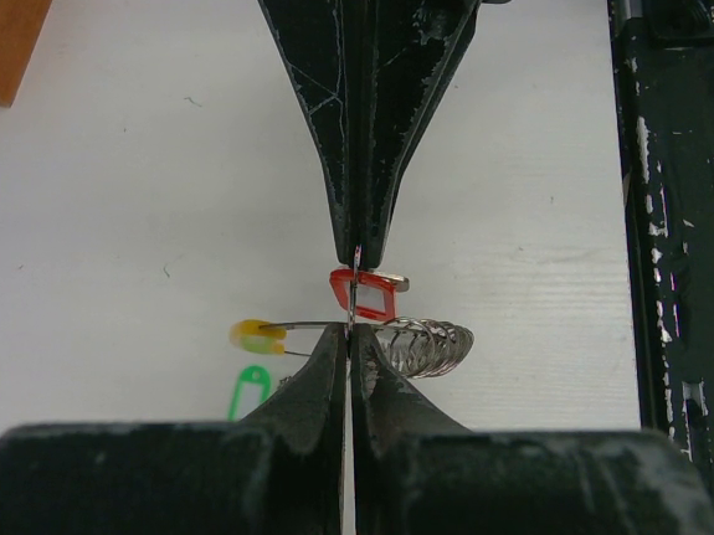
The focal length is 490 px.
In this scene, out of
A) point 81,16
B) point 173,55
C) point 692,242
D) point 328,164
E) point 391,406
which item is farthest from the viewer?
point 81,16

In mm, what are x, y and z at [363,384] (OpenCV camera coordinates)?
(1, 23, 95)

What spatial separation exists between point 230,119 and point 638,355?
319 mm

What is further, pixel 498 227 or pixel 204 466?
pixel 498 227

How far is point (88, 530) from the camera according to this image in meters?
0.029

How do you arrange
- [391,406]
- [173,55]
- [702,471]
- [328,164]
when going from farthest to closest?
1. [173,55]
2. [702,471]
3. [328,164]
4. [391,406]

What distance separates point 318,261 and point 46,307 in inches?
8.01

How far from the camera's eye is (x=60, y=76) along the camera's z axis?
40.1cm

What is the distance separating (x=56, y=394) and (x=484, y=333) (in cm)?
29.1

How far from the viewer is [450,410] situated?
290 mm

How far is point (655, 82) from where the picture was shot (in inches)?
12.62

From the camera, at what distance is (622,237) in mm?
302

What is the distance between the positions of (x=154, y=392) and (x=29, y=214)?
0.180m

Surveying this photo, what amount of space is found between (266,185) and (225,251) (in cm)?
5.5

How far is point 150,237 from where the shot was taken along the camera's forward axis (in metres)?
0.349

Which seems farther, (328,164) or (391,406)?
(328,164)

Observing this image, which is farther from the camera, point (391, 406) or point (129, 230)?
point (129, 230)

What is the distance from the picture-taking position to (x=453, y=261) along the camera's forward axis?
313 mm

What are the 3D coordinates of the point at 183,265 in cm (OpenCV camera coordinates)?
(-12.2, -0.2, 34.0)

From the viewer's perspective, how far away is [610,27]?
1.120ft

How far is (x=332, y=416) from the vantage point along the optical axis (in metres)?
0.081

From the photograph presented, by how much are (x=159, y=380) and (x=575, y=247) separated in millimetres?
284

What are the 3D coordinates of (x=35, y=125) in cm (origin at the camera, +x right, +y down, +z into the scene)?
(-26.3, -11.6, 39.2)
